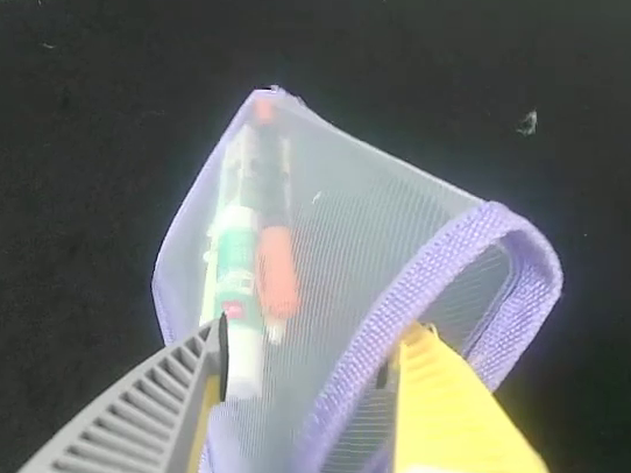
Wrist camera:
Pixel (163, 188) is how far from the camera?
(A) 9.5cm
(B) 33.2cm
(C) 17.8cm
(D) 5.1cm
(B)
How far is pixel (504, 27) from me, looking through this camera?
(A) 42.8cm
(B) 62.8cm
(A)
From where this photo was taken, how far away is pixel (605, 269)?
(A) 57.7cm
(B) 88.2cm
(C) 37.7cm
(C)
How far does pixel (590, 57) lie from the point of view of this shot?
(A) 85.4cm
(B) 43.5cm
(B)
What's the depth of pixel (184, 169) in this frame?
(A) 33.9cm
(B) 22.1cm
(A)
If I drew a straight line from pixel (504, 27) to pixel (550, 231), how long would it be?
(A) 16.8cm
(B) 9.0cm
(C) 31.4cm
(A)
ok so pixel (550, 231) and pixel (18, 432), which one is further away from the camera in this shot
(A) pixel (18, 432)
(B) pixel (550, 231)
(B)
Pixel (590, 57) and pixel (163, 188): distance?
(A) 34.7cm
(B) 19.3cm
(A)
